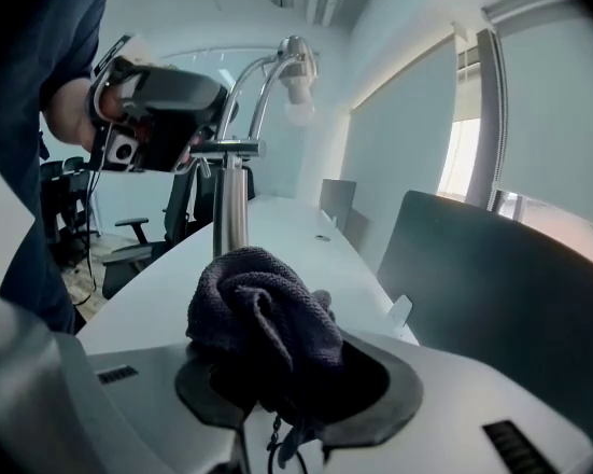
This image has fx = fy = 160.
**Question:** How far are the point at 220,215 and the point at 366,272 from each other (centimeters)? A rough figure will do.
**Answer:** Just about 46 centimeters.

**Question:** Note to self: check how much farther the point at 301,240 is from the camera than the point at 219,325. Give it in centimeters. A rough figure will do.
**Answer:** by 56 centimeters

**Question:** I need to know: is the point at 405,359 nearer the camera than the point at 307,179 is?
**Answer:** yep

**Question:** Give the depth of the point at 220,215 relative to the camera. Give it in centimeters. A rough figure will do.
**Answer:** Approximately 11 centimeters.

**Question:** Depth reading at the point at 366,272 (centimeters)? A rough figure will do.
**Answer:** Approximately 47 centimeters.

